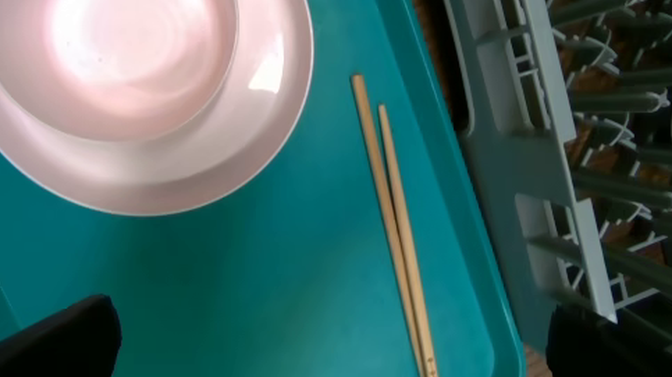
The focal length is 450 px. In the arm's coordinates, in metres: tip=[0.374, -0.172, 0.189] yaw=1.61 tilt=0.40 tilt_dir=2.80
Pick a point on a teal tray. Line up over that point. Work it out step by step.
Teal tray: at (248, 283)
Going straight down, the gripper lands at: (285, 187)
Gap right in the image ≈ -0.023 m
Gap up in the image ≈ -0.061 m
Image right, in the arm's axes = (cos(yaw), sin(yaw)) = (cos(1.61), sin(1.61)) = (-0.039, 0.999)
Image up, in the arm's axes = (-sin(yaw), cos(yaw)) = (-0.999, -0.039)
Move = gap right × image right + gap up × image up = -0.023 × (-0.039, 0.999) + (-0.061) × (-0.999, -0.039) = (0.062, -0.021) m
Target = tip + move = (0.374, -0.172) + (0.062, -0.021) = (0.436, -0.193) m
Length of the move = √(0.062² + (-0.021)²) = 0.065 m
Lined up to begin with (within 0.02 m)? 0.065 ≥ 0.02, so no
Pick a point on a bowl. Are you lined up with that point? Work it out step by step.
Bowl: at (106, 6)
Going straight down, the gripper lands at: (285, 187)
Gap right in the image ≈ -0.101 m
Gap up in the image ≈ 0.104 m
Image right, in the arm's axes = (cos(yaw), sin(yaw)) = (cos(1.61), sin(1.61)) = (-0.039, 0.999)
Image up, in the arm's axes = (-sin(yaw), cos(yaw)) = (-0.999, -0.039)
Move = gap right × image right + gap up × image up = -0.101 × (-0.039, 0.999) + 0.104 × (-0.999, -0.039) = (-0.100, -0.105) m
Target = tip + move = (0.374, -0.172) + (-0.100, -0.105) = (0.274, -0.277) m
Length of the move = √((-0.100)² + (-0.105)²) = 0.145 m
Lined up (within 0.02 m)? 0.145 ≥ 0.02, so no
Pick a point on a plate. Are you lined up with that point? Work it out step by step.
Plate: at (164, 174)
Going straight down, the gripper lands at: (285, 187)
Gap right in the image ≈ -0.071 m
Gap up in the image ≈ 0.009 m
Image right, in the arm's axes = (cos(yaw), sin(yaw)) = (cos(1.61), sin(1.61)) = (-0.039, 0.999)
Image up, in the arm's axes = (-sin(yaw), cos(yaw)) = (-0.999, -0.039)
Move = gap right × image right + gap up × image up = -0.071 × (-0.039, 0.999) + 0.009 × (-0.999, -0.039) = (-0.006, -0.071) m
Target = tip + move = (0.374, -0.172) + (-0.006, -0.071) = (0.368, -0.243) m
Length of the move = √((-0.006)² + (-0.071)²) = 0.071 m
Lined up (within 0.02 m)? 0.071 ≥ 0.02, so no
